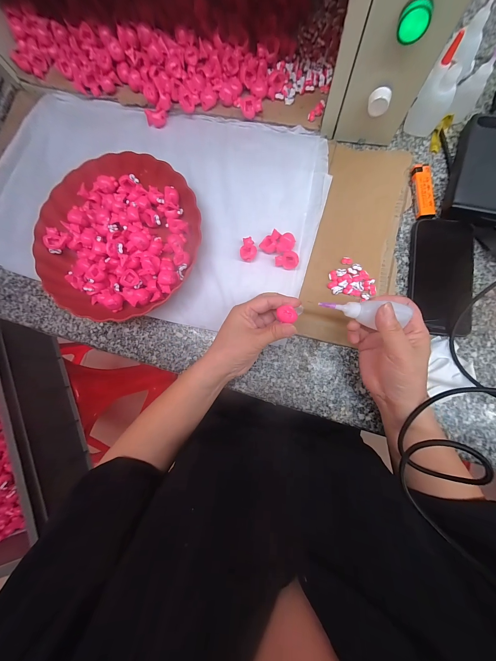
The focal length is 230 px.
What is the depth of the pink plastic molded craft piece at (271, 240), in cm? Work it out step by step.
Edge pixels: (280, 233), (264, 252)
Real size ~ 3.7 cm
Size in the image = sqrt((280 - 264)**2 + (252 - 233)**2) = 25 px
Depth = focal length * real size / size in the image = 230 * 3.7 / 25 = 34.0 cm
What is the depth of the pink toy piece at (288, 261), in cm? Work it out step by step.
Edge pixels: (274, 260), (299, 260)
Real size ~ 3.4 cm
Size in the image = 299 - 274 = 25 px
Depth = focal length * real size / size in the image = 230 * 3.4 / 25 = 31.3 cm
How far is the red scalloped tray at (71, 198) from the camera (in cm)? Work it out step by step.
Edge pixels: (117, 153), (116, 322)
Real size ~ 25.6 cm
Size in the image = sqrt((117 - 116)**2 + (322 - 153)**2) = 169 px
Depth = focal length * real size / size in the image = 230 * 25.6 / 169 = 34.8 cm
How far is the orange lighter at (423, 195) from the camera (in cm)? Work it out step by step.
Edge pixels: (419, 164), (426, 217)
Real size ~ 7.9 cm
Size in the image = sqrt((426 - 419)**2 + (217 - 164)**2) = 53 px
Depth = focal length * real size / size in the image = 230 * 7.9 / 53 = 34.3 cm
